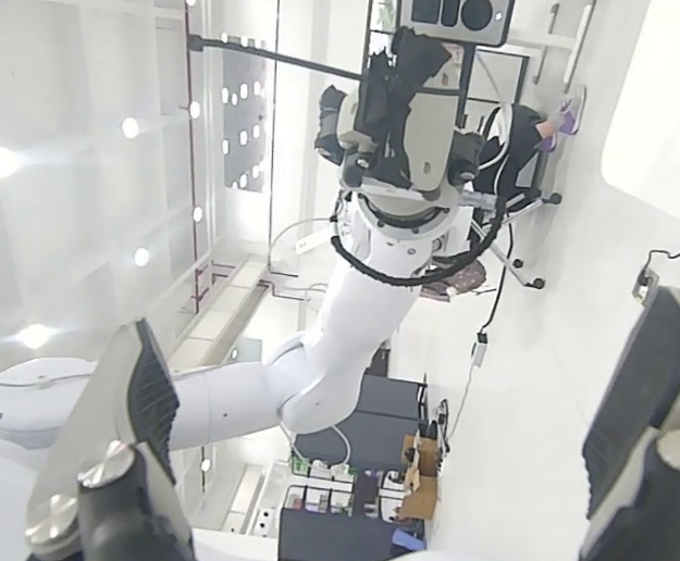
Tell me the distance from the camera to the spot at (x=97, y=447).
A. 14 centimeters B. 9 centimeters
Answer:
B.
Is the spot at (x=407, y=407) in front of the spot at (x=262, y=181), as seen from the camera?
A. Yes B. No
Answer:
A.
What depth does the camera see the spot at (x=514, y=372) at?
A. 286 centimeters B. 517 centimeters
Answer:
A.
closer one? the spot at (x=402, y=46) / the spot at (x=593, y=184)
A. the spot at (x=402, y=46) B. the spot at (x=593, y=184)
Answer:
A.
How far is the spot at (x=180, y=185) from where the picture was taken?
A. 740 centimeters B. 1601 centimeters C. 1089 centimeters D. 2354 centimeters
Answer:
A.
